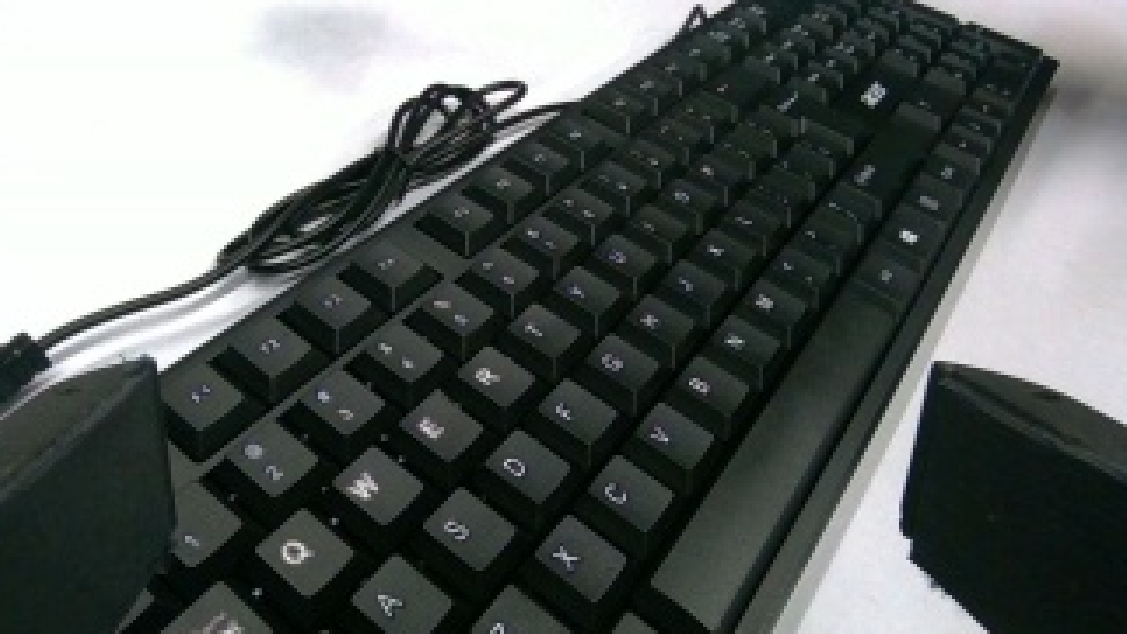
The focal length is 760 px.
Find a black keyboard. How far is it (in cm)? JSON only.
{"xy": [523, 432], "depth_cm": 16.0}
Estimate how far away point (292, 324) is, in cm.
17.8
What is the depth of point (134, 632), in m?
0.13
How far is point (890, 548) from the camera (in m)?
0.17
